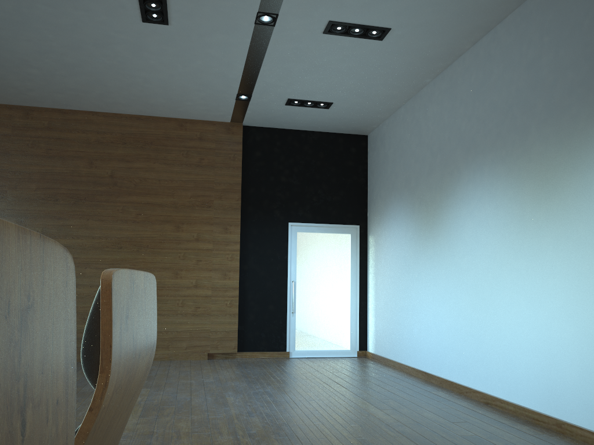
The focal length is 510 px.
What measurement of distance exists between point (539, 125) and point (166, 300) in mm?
5558

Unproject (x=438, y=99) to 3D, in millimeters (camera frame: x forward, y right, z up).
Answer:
(6229, 1719, 1782)

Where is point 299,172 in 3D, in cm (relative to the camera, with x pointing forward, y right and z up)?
(841, 3, 120)

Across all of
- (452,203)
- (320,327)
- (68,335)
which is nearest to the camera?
(68,335)

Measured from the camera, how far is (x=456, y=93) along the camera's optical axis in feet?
19.0

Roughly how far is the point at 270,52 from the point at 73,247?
13.5 ft

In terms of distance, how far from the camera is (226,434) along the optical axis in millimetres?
3822

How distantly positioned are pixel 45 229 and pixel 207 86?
10.4 ft

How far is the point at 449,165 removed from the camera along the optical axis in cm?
591

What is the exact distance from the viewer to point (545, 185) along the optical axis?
14.1ft

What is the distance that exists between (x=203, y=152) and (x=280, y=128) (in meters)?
1.34

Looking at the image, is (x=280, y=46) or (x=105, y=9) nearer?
(x=105, y=9)

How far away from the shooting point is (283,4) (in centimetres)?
475

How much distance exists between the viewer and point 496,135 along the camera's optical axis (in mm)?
5012

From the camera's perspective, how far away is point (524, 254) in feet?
14.9

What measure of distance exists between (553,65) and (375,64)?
2194mm

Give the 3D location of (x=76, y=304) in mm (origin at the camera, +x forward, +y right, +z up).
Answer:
(7471, -3201, -848)

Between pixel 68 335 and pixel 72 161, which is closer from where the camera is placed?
pixel 68 335

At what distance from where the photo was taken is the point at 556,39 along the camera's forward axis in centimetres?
423

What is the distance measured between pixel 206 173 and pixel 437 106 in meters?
3.62

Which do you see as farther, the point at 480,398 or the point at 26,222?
the point at 26,222

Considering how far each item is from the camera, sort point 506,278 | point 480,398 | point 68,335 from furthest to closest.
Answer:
point 480,398 > point 506,278 > point 68,335

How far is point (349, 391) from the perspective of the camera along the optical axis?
218 inches
